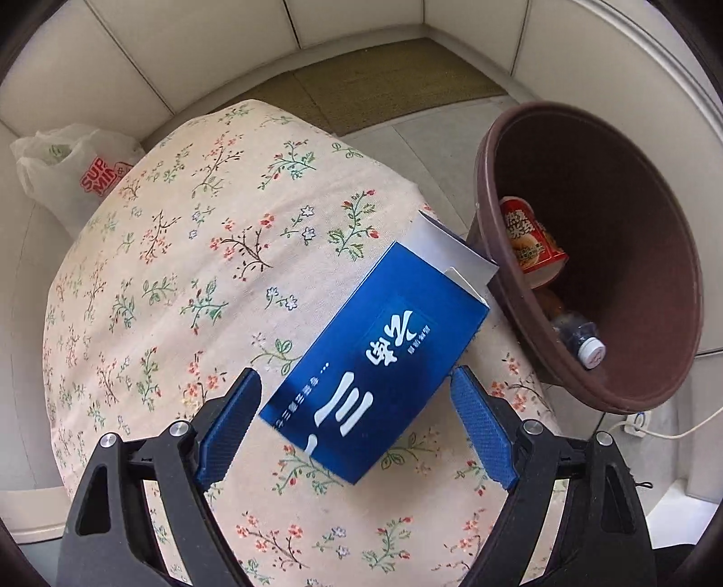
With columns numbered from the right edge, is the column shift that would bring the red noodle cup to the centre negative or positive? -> Positive
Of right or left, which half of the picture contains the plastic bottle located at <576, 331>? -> Right
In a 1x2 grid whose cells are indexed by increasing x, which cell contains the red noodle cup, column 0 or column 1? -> Column 1
